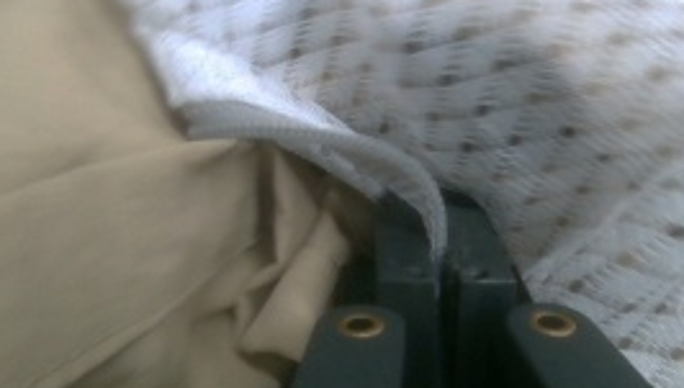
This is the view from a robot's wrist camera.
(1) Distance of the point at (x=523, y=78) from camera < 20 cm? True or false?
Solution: true
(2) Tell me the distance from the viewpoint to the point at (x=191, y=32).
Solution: 10.4 cm
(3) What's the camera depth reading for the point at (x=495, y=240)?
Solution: 8.5 cm
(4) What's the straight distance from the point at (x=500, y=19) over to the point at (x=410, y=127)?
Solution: 2.2 cm
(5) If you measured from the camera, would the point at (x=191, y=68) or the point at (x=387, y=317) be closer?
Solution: the point at (x=387, y=317)
